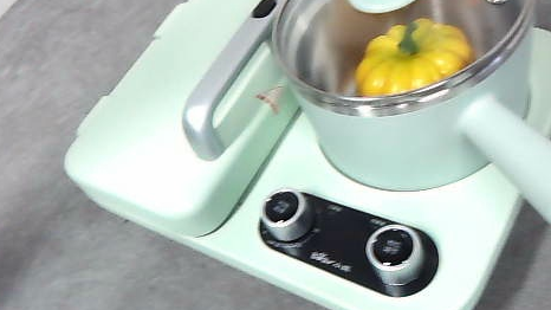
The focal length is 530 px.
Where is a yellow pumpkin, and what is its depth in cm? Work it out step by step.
Position in the image: (414, 58)
Opposite edges: (354, 73), (464, 39)
Span in pixels = √((464 − 354)² + (73 − 39)²) = 115 px
True span ≈ 7.6 cm
Distance from the camera = focal length × true span ÷ span in pixels = 530 × 7.6 ÷ 115 = 35.0 cm
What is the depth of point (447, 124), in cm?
30.6
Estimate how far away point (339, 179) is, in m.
0.389
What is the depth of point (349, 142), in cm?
33.9
